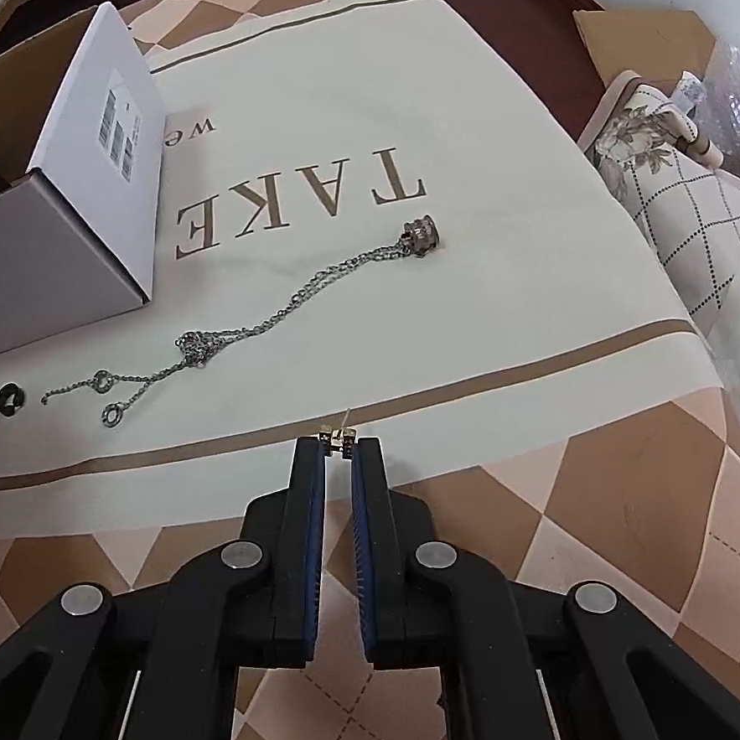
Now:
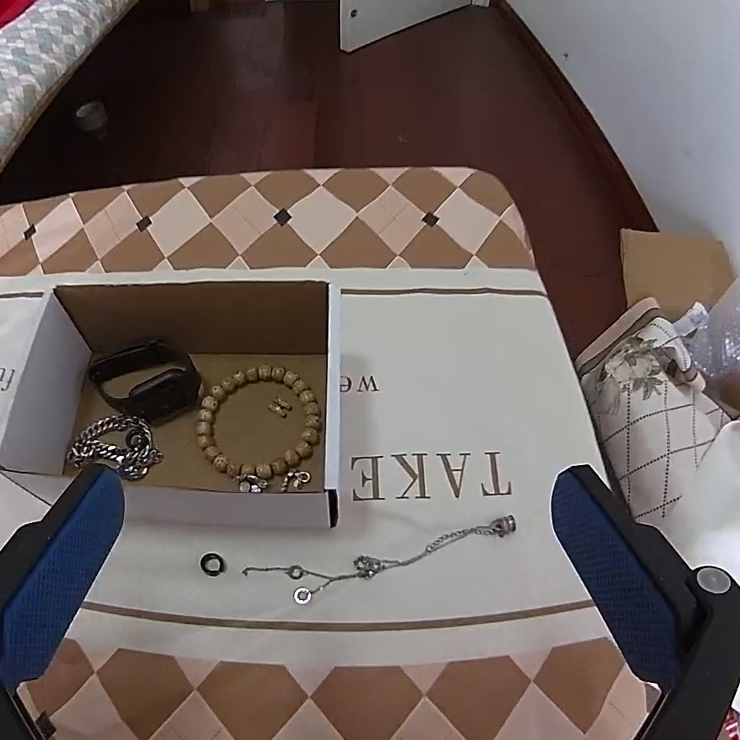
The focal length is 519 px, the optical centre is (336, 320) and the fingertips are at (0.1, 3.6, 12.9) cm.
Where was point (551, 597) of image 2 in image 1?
[551, 341]
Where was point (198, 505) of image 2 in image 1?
out of view
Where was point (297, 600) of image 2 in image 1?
[105, 423]
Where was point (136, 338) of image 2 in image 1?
out of view
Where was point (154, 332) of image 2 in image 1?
out of view
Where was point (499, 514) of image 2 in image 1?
[407, 220]
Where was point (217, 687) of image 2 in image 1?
[16, 580]
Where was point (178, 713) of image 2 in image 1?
out of view
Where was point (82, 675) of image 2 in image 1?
out of view
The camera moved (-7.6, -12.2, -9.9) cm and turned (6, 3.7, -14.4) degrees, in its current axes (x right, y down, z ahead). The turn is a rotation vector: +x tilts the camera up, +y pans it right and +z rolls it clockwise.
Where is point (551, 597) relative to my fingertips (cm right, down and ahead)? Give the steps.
Match in image 1: (551, 341)
Lens distortion: too large to triangulate
Depth by eye ~ 24.7 cm
Right of the camera ~ 12.3 cm
Down from the camera ~ 15.8 cm
From the fingertips = (right, down, depth) - fingertips = (12.3, 15.8, 24.7) - (0.1, 3.6, 12.9) = (12.2, 12.2, 11.8) cm
Is that point where the fingertips would close? no
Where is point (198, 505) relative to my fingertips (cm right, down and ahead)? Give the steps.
Match in image 1: out of view, so can't triangulate
Depth by eye ~ 23.7 cm
Right of the camera ~ -6.8 cm
Down from the camera ~ 9.1 cm
From the fingertips = (right, down, depth) - fingertips = (-6.8, 9.1, 23.7) - (0.1, 3.6, 12.9) = (-6.9, 5.5, 10.8) cm
Is that point where the fingertips would close? no
